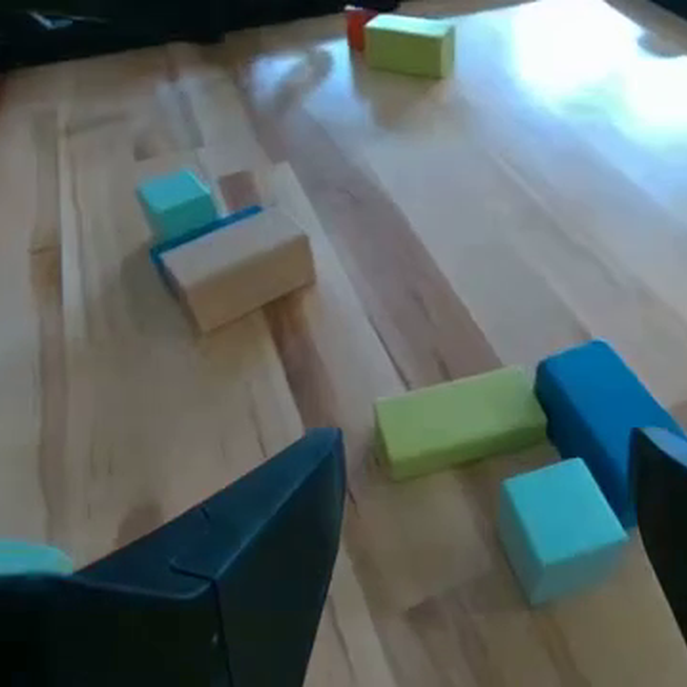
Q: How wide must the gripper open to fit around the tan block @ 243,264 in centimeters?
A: 3.8 centimeters.
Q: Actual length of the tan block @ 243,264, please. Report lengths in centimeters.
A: 6.0 centimeters.
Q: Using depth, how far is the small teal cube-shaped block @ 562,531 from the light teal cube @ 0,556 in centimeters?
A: 17.6 centimeters.
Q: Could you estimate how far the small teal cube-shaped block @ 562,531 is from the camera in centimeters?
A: 18.5 centimeters.
